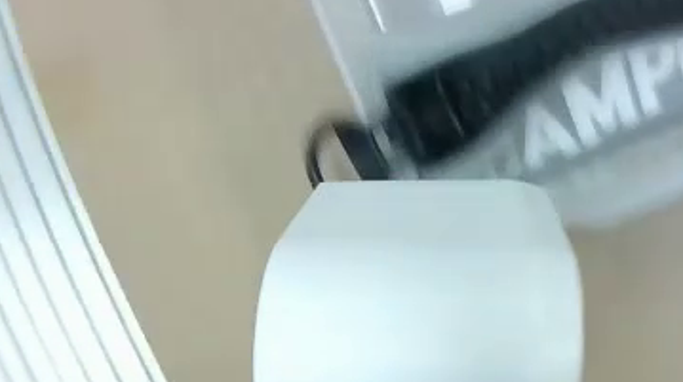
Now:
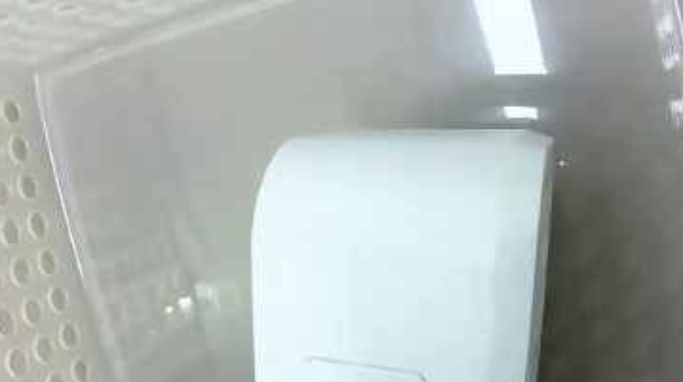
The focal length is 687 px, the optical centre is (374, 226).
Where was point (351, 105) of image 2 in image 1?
out of view
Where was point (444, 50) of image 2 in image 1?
out of view
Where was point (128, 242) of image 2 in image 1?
out of view
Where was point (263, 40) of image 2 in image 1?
out of view
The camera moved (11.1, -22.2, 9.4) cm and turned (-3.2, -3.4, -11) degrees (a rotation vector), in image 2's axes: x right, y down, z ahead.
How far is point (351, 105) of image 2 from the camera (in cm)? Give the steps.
Same point in image 1: out of view, so can't triangulate
Estimated depth ≈ 17.8 cm
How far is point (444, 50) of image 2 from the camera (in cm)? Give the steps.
Same point in image 1: out of view, so can't triangulate
Estimated depth ≈ 16.9 cm
